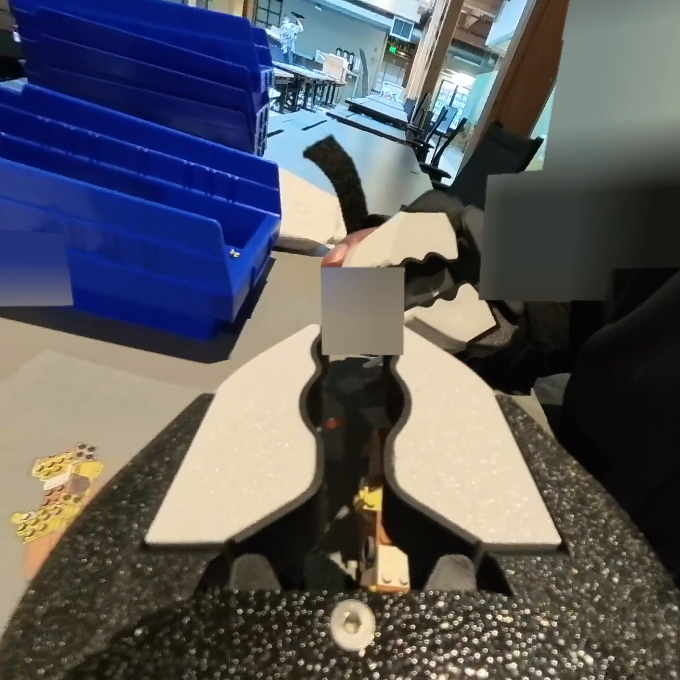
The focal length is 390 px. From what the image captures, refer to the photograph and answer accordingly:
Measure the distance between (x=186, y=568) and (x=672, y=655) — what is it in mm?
67

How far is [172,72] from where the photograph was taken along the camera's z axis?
1.771ft

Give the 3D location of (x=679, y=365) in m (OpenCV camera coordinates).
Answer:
(0.217, 0.017, 0.237)

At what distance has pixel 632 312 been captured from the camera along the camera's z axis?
0.299m

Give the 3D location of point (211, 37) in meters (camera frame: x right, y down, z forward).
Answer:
(-0.163, -0.383, 0.528)

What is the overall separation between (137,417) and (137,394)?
20 millimetres

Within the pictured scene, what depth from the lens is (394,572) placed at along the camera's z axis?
16.6 cm

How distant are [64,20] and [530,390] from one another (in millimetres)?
694

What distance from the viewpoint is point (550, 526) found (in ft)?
0.202

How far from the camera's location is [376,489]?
0.189 metres

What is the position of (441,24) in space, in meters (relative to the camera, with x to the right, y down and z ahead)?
(1.219, -3.736, 4.796)

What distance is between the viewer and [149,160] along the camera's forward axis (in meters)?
0.426

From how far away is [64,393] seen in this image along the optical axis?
0.776 ft

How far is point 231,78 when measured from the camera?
54.6 centimetres

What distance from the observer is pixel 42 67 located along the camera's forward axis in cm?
53.7

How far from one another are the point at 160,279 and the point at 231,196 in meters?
0.197

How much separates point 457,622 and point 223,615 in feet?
0.098
